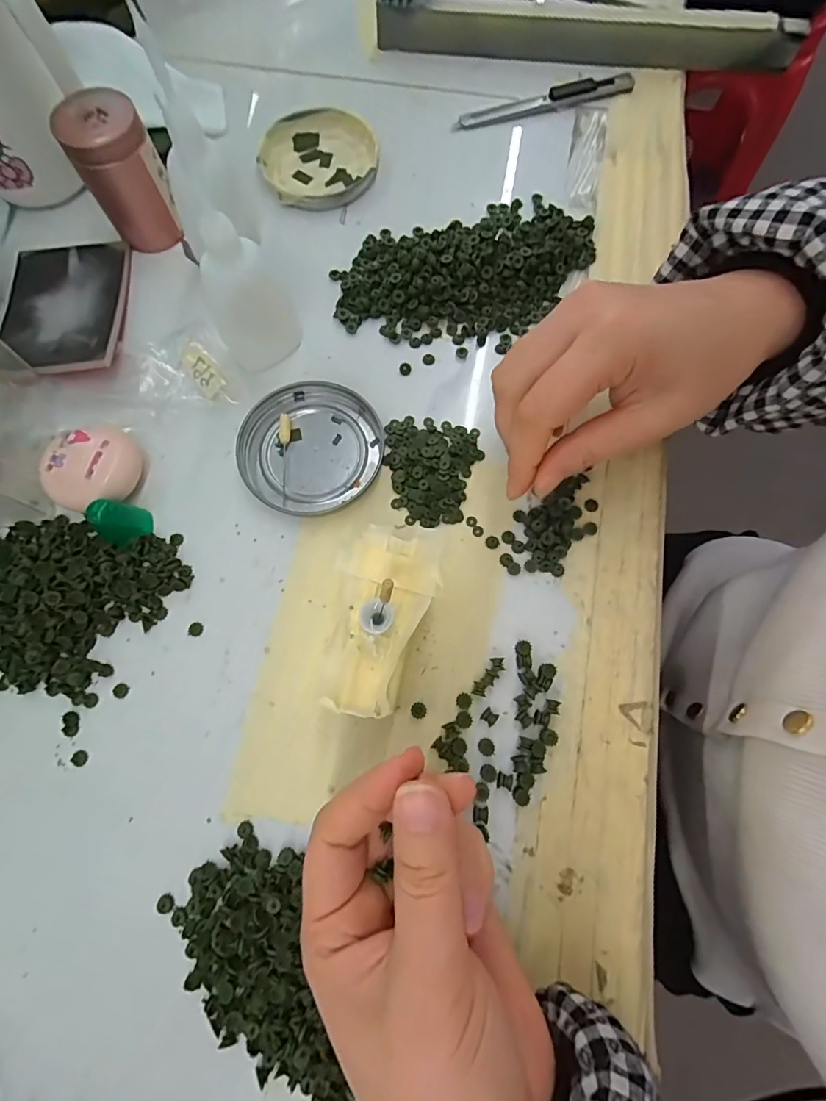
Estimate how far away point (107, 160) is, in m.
0.255
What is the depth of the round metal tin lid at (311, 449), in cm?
26.6
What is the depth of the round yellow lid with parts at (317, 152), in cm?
32.2
